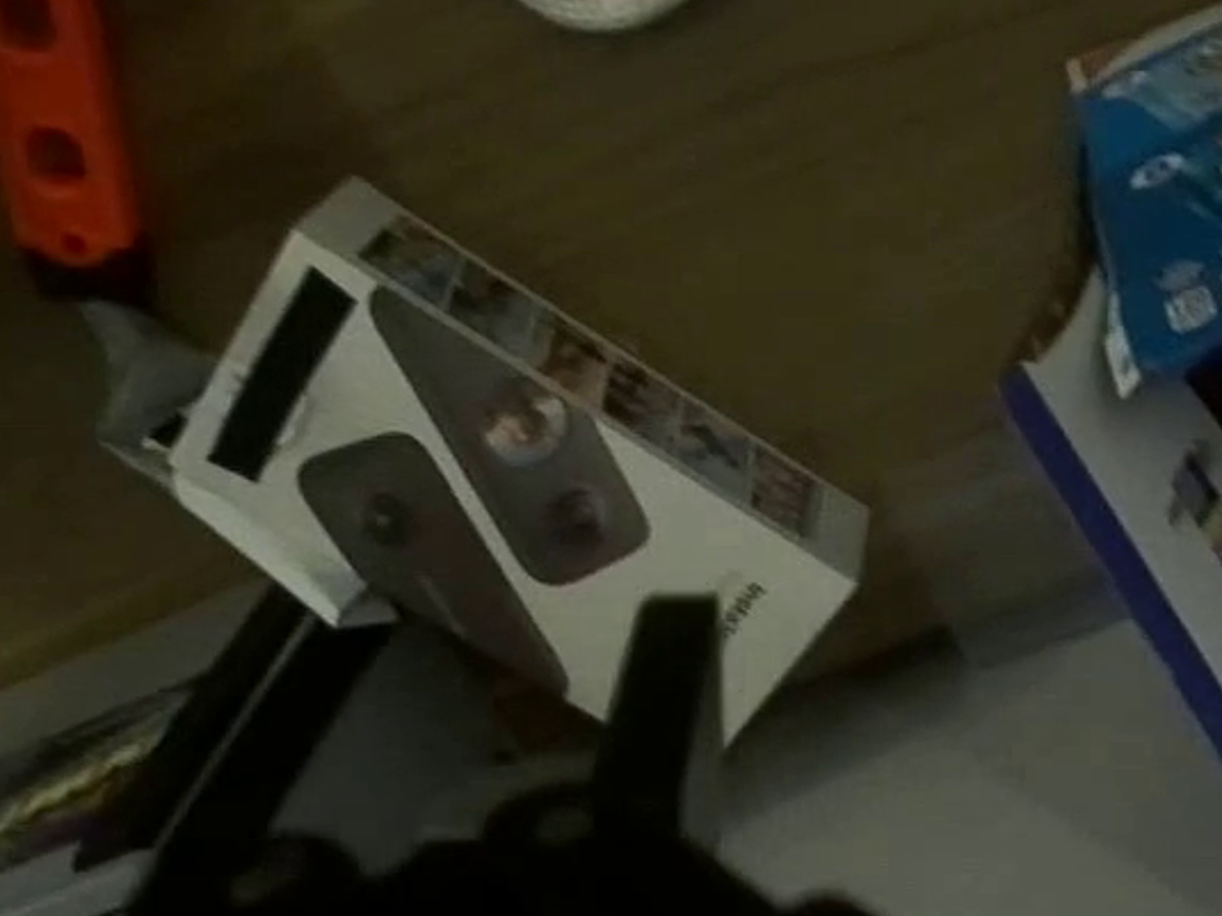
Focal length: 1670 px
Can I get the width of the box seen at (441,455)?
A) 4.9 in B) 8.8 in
A) 4.9 in

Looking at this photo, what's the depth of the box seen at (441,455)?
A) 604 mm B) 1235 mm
A) 604 mm

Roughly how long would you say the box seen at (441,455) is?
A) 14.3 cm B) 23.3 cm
B) 23.3 cm

